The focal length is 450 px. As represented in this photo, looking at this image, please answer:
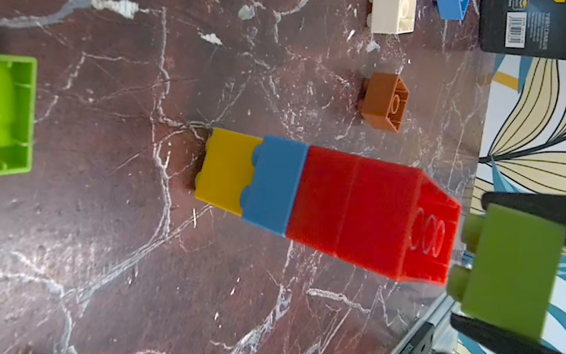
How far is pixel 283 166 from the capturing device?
0.166m

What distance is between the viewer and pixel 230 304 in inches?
10.14

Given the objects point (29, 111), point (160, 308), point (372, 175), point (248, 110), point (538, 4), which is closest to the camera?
point (29, 111)

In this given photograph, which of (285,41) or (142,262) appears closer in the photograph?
(142,262)

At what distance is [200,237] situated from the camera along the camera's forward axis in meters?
0.222

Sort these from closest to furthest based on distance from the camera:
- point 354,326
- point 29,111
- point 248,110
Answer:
point 29,111
point 248,110
point 354,326

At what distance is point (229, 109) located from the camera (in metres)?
0.219

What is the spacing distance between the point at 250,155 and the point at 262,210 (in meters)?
0.028

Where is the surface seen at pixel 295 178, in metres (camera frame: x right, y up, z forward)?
(0.003, 0.000, 0.163)

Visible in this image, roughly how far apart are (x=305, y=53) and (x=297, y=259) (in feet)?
0.421

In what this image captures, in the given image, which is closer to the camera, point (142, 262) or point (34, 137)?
point (34, 137)

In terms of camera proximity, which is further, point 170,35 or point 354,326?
point 354,326

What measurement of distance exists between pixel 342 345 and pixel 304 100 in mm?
225

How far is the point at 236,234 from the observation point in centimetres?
24.8

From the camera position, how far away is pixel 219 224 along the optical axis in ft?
0.763

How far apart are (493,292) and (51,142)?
0.142 meters

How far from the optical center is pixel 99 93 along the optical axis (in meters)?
0.153

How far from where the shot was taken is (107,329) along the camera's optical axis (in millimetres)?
184

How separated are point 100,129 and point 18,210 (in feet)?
0.127

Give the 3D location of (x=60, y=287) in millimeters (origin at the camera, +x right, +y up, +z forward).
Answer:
(-82, -38, 159)

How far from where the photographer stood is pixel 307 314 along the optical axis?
34.5 cm

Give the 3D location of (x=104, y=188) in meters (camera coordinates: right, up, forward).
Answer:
(-0.069, -0.004, 0.166)

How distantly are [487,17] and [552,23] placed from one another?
2.59 inches
